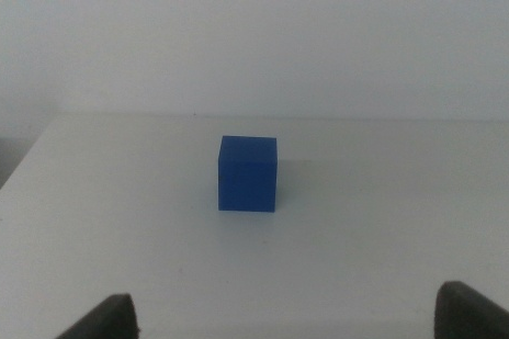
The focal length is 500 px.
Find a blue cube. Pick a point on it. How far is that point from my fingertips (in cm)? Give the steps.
Where the fingertips would meet: pixel (291, 327), depth: about 11.9 cm
Blue cube: pixel (247, 153), depth: about 42.5 cm
Forward = object depth - fingertip depth = 42.5 - 11.9 = 30.6 cm
Right of the fingertips: about -2.7 cm
Down from the fingertips: about -6.9 cm
Total distance = sqrt(forward^2 + right^2 + down^2) = sqrt(30.6^2 + (-2.7)^2 + (-6.9)^2) = 31.5 cm
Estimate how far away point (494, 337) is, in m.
0.090
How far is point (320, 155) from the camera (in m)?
0.551
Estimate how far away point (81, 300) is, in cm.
34.0
